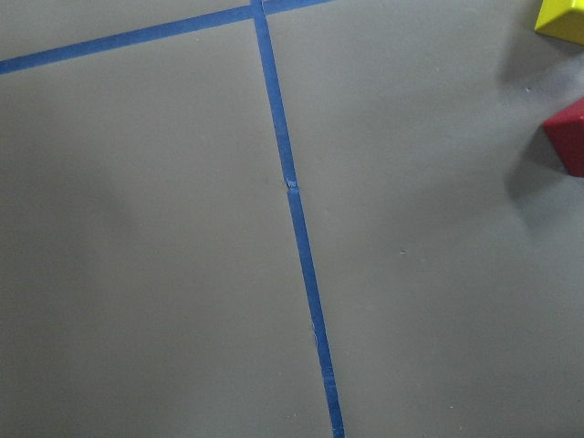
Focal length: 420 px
* **distance camera to the spot at [32, 381]:** 0.364 m.
* **the spot at [29, 27] depth estimate:** 0.327 m.
* **the spot at [508, 271] to the spot at [396, 357] dist:** 0.113 m.
* **sensor-to-spot at [337, 134] distance:** 0.328 m.
* **Distance (the spot at [32, 381], the spot at [48, 338]):** 0.043 m.
